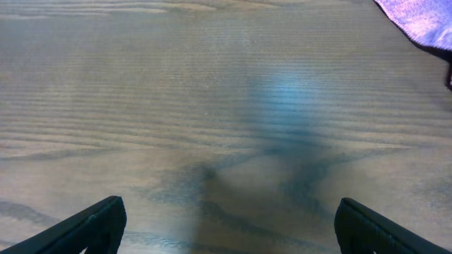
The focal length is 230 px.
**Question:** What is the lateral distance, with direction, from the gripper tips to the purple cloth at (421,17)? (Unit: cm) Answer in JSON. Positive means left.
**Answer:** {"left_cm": -20.7}

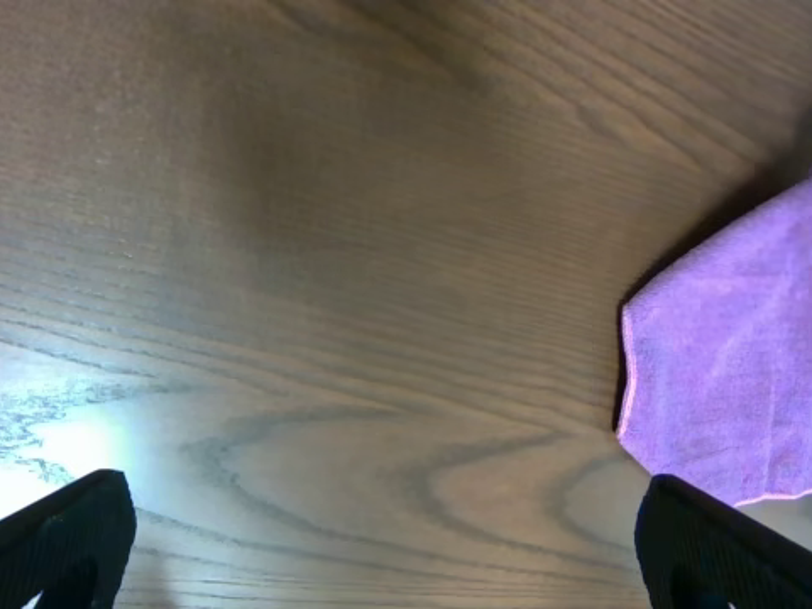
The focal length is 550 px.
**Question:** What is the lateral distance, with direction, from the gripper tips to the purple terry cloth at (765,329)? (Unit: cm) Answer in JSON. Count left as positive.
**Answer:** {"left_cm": -26.7}

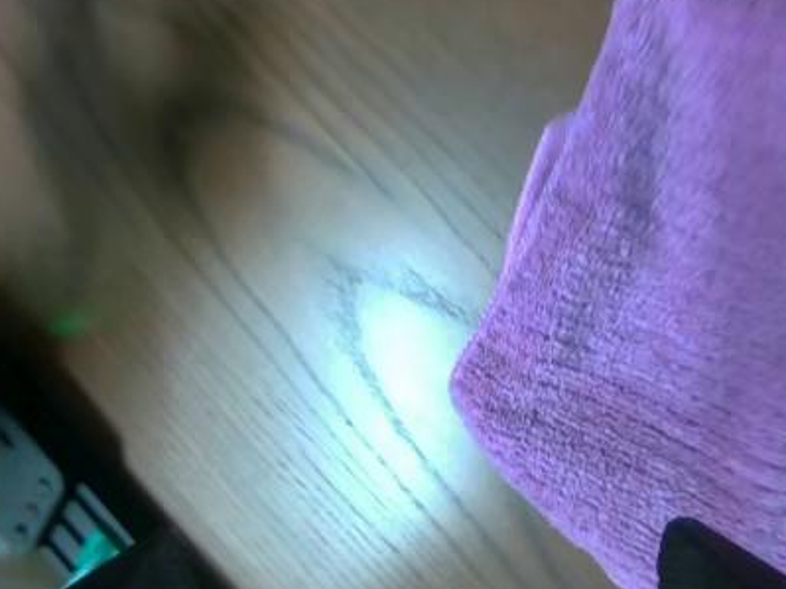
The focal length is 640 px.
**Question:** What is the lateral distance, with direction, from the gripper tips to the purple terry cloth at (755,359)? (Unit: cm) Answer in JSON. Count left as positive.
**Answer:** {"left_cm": -10.9}

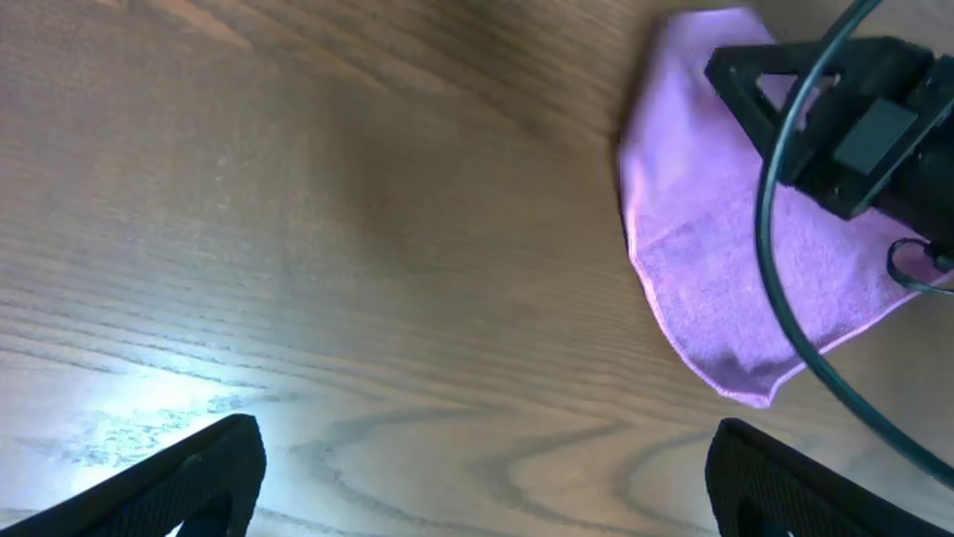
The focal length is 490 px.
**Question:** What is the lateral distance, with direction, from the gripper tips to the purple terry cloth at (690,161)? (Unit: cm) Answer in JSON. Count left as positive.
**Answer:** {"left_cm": -15.0}

